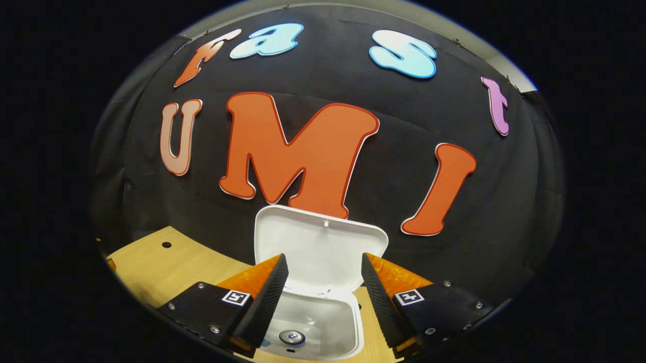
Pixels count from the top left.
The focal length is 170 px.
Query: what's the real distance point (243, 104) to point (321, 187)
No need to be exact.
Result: approx. 287mm
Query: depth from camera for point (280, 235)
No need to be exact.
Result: approx. 210mm
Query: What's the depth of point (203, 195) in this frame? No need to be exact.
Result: approx. 407mm
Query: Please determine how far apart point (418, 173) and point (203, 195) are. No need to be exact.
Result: approx. 606mm
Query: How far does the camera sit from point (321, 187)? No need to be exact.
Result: approx. 350mm
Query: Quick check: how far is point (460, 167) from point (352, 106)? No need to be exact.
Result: approx. 318mm
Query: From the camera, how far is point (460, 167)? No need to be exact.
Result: approx. 305mm
